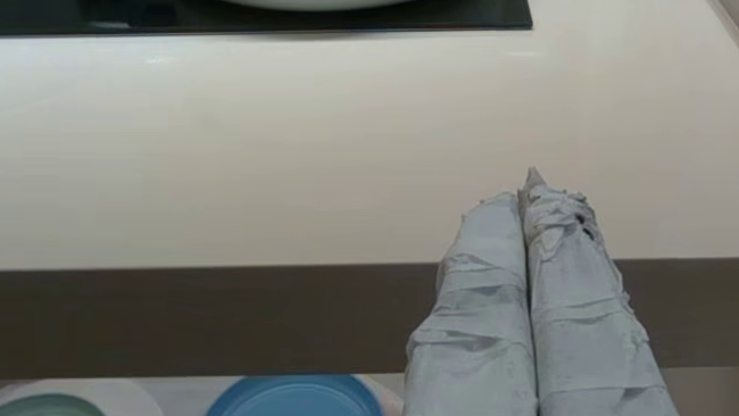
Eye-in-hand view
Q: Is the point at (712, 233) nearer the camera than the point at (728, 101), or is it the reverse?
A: The point at (712, 233).
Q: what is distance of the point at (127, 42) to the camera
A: Roughly 587 mm.
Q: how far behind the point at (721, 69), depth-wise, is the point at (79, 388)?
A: Roughly 340 mm.
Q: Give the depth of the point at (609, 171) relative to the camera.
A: Roughly 413 mm.
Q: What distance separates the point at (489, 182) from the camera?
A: Roughly 414 mm.
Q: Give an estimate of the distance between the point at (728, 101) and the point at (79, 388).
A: Roughly 722 mm.
